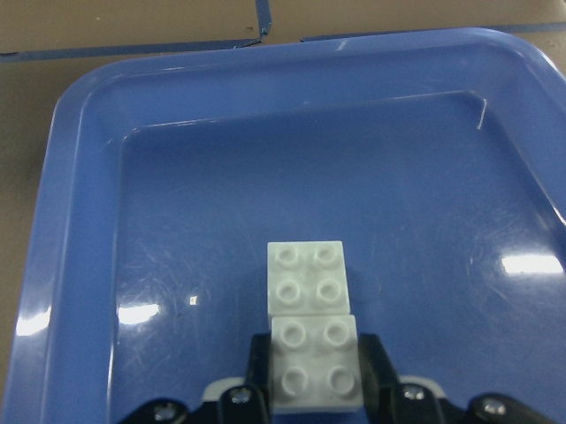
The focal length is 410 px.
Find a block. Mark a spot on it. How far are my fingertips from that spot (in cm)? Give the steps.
Where the fingertips would meet: pixel (315, 359), depth ≈ 16.0 cm
Block: pixel (307, 284), depth ≈ 16.7 cm
Ahead = object depth - fingertip depth = 16.7 - 16.0 = 0.7 cm
Right of the fingertips ≈ -0.3 cm
Down from the fingertips ≈ -2.8 cm
Distance = √(ahead² + right² + down²) = √(0.7² + (-0.3)² + (-2.8)²) = 2.9 cm
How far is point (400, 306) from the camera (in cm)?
18.1
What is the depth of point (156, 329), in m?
0.176
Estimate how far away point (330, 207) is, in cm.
21.0
